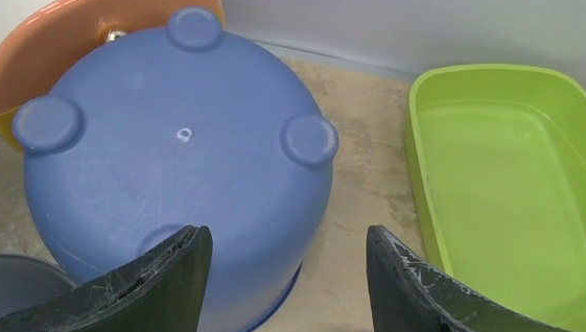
The Euclidean distance from pixel x=146, y=3 to the blue bucket at pixel x=174, y=145 measures 154 millimetres.
The picture puts the blue bucket at pixel x=174, y=145 at a depth of 277 millimetres.
When pixel x=91, y=298 and pixel x=26, y=94 are compared by camera distance, the farther is pixel x=26, y=94.
Between pixel x=102, y=222 and pixel x=220, y=306, the one that lies farther from the camera is pixel x=220, y=306.
Pixel x=220, y=306 and pixel x=26, y=94 sit about 230 millimetres from each other.
